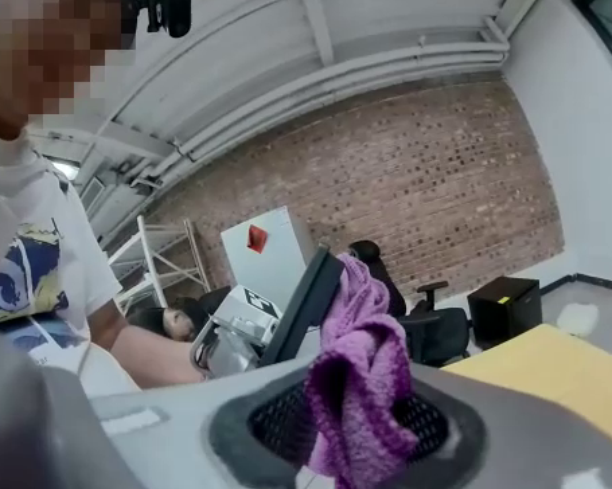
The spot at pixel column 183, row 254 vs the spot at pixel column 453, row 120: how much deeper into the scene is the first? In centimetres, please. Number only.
80
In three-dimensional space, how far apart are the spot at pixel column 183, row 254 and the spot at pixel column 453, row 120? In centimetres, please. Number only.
308
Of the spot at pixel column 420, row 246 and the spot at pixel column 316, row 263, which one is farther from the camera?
spot at pixel column 420, row 246
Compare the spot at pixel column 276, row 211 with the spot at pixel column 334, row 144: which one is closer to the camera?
spot at pixel column 276, row 211
